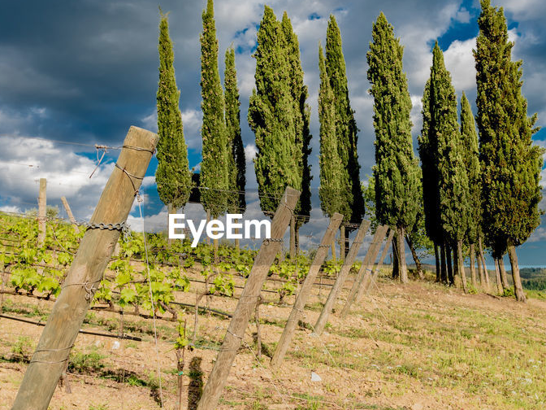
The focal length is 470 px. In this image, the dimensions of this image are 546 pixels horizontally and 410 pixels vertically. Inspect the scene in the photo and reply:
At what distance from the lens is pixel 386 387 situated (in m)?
7.58

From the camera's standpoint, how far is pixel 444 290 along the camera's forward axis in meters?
23.5

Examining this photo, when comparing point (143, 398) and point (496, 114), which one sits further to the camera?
point (496, 114)

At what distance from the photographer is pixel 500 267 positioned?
1007 inches

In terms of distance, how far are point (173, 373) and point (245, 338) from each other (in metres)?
2.55

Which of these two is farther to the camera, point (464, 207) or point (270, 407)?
point (464, 207)

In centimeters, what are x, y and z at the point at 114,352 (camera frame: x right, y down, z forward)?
(-266, 250, 808)

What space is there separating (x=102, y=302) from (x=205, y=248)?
6982mm

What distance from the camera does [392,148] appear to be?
2464 centimetres

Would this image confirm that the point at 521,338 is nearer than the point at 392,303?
Yes

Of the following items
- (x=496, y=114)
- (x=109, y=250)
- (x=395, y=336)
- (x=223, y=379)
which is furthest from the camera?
(x=496, y=114)

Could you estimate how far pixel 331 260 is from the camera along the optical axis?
17.6m

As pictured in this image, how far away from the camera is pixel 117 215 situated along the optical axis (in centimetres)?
298

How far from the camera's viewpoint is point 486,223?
24161mm

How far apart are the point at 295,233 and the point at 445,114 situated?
1032 cm

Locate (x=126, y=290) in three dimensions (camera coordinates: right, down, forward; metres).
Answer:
(-2.11, 1.24, 6.97)

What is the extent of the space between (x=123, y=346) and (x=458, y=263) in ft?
69.7

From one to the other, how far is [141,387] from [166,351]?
1.74 metres

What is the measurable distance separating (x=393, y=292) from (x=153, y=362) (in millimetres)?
14609

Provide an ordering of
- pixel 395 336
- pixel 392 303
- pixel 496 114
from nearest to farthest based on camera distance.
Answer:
pixel 395 336 → pixel 392 303 → pixel 496 114

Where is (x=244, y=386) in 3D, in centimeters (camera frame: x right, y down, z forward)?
(-41, 277, 715)

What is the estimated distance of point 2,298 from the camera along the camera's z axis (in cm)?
1035

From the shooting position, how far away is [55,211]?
31096 mm
